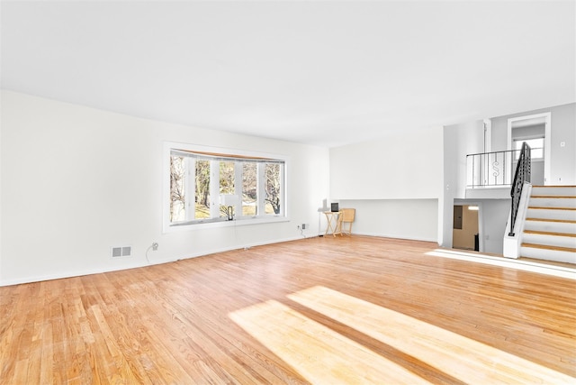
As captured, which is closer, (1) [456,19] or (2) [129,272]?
(1) [456,19]

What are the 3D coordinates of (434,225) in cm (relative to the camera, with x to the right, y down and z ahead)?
(342, 78, 636)

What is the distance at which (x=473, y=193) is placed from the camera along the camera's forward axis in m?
6.37

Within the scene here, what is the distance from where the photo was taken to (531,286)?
10.3 feet

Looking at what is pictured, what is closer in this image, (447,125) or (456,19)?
(456,19)

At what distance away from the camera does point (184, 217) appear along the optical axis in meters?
5.16

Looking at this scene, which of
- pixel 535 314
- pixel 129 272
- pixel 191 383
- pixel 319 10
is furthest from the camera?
pixel 129 272

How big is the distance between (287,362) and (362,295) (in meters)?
1.46

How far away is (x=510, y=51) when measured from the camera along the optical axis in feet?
8.50

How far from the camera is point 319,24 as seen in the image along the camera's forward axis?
6.99 feet

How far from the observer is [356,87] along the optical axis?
3412 mm

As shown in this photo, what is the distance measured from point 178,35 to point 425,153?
5.28 m

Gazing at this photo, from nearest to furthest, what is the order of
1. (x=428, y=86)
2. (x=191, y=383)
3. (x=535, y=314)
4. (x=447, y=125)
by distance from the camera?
(x=191, y=383), (x=535, y=314), (x=428, y=86), (x=447, y=125)

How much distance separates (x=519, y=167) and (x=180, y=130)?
6226 mm

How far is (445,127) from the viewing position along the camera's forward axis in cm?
554

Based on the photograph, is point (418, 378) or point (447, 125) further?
point (447, 125)

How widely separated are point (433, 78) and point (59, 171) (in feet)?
16.4

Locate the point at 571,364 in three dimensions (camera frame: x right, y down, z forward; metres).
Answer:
(1.78, 1.08, 1.70)

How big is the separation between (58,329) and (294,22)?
10.4 ft

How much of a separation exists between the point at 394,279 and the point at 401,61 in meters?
2.59

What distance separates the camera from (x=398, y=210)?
6922 millimetres

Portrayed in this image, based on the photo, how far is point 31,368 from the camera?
177 centimetres

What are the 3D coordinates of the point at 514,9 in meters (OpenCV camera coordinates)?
(1.65, -1.33, 1.98)
